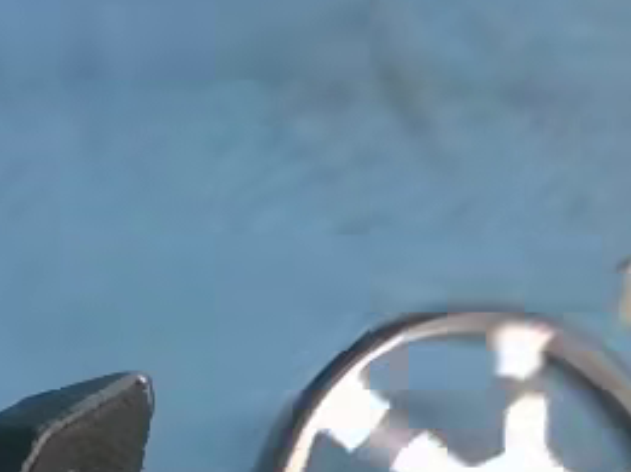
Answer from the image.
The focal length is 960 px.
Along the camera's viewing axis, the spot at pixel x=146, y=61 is 10 inches out.
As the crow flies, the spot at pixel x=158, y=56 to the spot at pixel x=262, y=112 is 1 inch.
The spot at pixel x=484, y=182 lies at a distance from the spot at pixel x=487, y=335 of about 4 inches.
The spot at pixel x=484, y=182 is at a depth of 10 inches.
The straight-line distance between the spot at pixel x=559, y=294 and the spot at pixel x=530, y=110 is 3 inches.
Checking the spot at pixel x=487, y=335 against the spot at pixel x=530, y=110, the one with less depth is the spot at pixel x=487, y=335.
